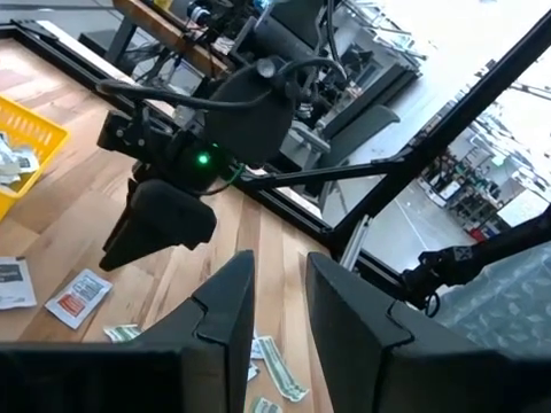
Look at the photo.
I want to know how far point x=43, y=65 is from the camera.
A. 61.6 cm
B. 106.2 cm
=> A.
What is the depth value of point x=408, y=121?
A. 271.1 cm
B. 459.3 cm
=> B.
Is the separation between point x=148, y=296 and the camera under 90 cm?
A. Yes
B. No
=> A.
